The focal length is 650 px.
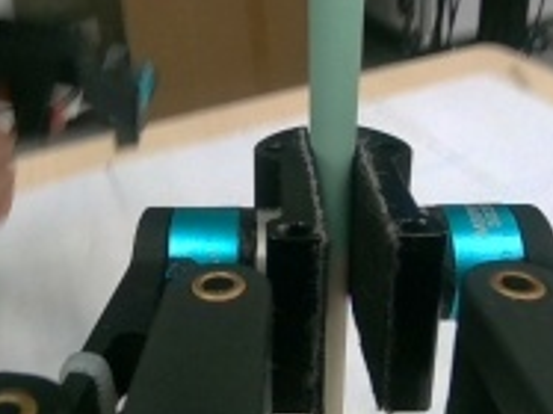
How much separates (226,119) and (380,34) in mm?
1984

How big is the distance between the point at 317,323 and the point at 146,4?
1.917 metres

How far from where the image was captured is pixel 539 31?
2.499m

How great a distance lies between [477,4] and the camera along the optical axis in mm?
1437

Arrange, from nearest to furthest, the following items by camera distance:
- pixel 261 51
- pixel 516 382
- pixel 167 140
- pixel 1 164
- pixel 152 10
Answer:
pixel 516 382 < pixel 1 164 < pixel 167 140 < pixel 152 10 < pixel 261 51

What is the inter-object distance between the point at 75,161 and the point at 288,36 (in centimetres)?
158.2

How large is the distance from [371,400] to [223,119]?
13.92 inches

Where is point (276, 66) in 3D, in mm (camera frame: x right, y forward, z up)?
(-1, 2074, 461)

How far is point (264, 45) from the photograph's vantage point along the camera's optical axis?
2030 mm

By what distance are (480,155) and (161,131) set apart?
11.13 inches

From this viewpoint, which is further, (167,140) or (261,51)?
(261,51)

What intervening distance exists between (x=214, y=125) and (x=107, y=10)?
202.6 cm

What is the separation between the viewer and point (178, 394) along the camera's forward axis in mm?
51

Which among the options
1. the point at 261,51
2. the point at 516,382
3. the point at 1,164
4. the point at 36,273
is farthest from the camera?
the point at 261,51

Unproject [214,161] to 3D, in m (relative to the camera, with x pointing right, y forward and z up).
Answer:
(-0.052, 0.530, 0.039)

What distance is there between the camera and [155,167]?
1.743 ft

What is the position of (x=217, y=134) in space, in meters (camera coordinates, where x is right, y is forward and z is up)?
(-0.054, 0.578, 0.066)

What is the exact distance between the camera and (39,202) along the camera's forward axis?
0.496 metres

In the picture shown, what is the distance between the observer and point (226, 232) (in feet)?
0.273

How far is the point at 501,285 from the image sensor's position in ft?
0.224

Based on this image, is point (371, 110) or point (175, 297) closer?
point (175, 297)

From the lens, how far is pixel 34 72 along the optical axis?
255mm

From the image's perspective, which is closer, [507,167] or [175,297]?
[175,297]
